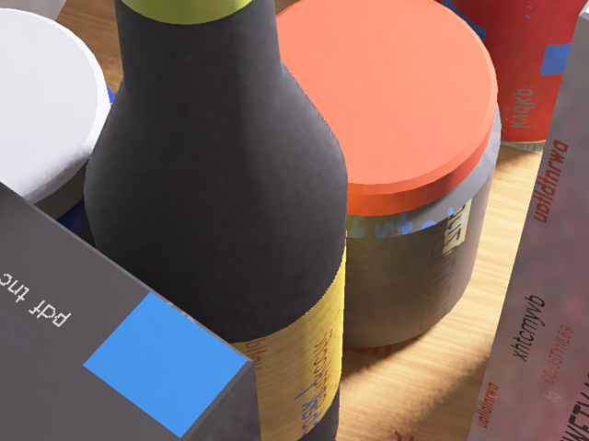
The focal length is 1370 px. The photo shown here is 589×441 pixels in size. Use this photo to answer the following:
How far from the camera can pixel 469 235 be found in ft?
1.325

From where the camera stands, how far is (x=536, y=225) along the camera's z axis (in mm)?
293

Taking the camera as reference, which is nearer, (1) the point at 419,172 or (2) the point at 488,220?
(1) the point at 419,172

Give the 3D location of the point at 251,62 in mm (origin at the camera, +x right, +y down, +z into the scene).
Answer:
(-8, -29, 255)

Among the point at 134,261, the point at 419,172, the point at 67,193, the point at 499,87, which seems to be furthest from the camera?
the point at 499,87

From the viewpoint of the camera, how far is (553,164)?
0.272 metres

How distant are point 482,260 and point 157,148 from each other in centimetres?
20.7

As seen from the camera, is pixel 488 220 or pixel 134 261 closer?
pixel 134 261

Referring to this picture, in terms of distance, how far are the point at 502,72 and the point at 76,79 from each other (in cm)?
16.1

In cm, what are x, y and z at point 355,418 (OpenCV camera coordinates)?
(1.9, 6.2, 43.0)

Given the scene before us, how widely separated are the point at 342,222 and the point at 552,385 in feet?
0.253

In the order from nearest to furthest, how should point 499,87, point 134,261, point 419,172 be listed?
1. point 134,261
2. point 419,172
3. point 499,87

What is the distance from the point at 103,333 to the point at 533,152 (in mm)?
275

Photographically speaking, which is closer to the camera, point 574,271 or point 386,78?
point 574,271

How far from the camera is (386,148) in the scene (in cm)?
36.5

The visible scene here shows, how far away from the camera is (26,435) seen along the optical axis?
224 mm

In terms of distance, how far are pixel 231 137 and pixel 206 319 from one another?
5.3 cm

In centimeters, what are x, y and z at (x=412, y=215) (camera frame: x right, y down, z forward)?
(3.2, -0.1, 37.4)

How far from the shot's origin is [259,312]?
0.306 meters

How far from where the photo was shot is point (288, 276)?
299mm

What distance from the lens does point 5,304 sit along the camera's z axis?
9.28 inches

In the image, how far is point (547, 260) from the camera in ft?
0.989

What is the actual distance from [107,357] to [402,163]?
15.0 cm
